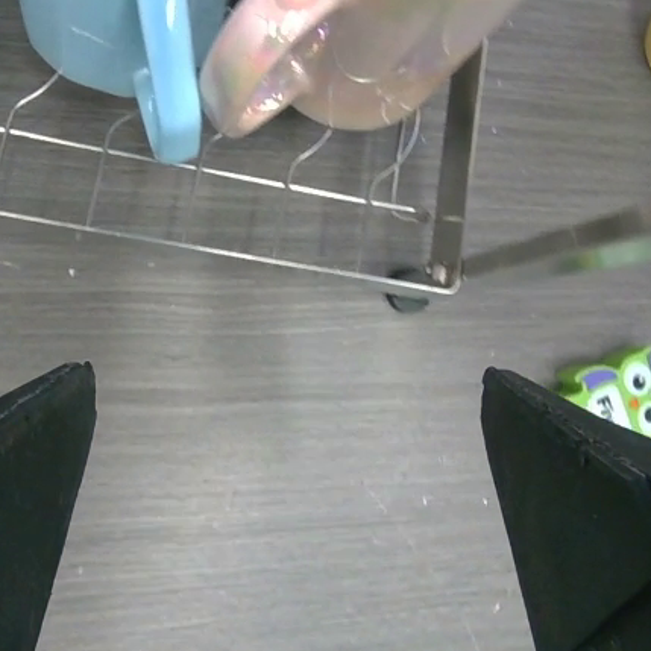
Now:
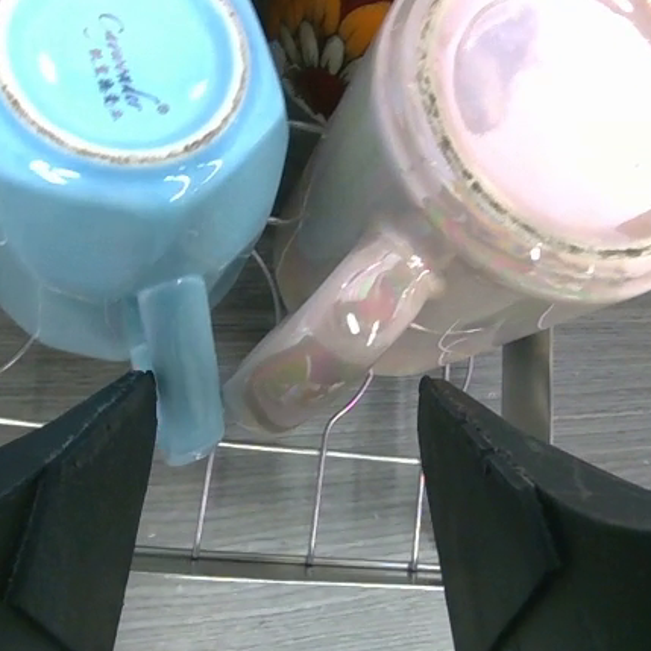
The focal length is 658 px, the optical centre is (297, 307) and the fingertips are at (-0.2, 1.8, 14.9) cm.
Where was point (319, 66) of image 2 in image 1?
out of view
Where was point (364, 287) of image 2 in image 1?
out of view
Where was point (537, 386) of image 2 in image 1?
[466, 141]
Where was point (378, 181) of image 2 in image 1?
out of view
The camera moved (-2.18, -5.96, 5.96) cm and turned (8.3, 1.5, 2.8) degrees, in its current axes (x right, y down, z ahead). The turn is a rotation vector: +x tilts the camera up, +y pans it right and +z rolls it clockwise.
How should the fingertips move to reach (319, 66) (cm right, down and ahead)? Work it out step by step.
Match in image 1: out of view, so can't triangulate
Estimated depth: about 23.7 cm
Right of the camera = (x - centre x) * depth / focal length = (319 - 297) * 23.7 / 658 = 0.8 cm
Down from the camera = (y - centre y) * depth / focal length = (66 - 307) * 23.7 / 658 = -8.7 cm
Offset = (right, down, depth) - fingertips = (0.8, -8.7, 23.7) - (-0.2, 1.8, 14.9) = (1.0, -10.5, 8.8) cm
Would the fingertips close on that exact spot? no
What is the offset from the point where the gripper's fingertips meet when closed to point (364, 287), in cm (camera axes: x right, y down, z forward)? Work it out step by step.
Match in image 1: out of view, so can't triangulate
Estimated depth: about 13.3 cm
Right of the camera = (x - centre x) * depth / focal length = (364 - 297) * 13.3 / 658 = 1.4 cm
Down from the camera = (y - centre y) * depth / focal length = (287 - 307) * 13.3 / 658 = -0.4 cm
Offset = (right, down, depth) - fingertips = (1.4, -0.4, 13.3) - (-0.2, 1.8, 14.9) = (1.6, -2.2, -1.6) cm
Would the fingertips close on that exact spot? no
